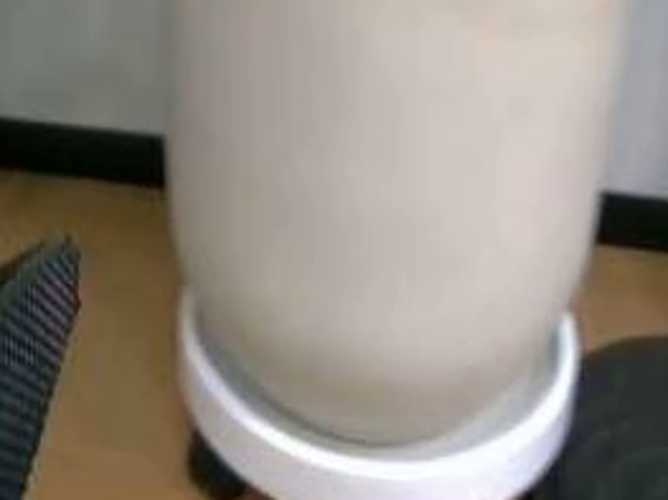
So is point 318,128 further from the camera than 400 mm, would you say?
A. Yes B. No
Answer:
A
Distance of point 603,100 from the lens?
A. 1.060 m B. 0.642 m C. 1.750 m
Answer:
B
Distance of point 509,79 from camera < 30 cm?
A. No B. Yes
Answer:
A
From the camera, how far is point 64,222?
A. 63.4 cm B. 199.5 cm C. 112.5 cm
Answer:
C
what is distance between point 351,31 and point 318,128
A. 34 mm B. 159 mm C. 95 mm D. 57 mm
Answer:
D
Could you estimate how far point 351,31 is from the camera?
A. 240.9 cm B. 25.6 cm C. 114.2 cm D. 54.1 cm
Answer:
D
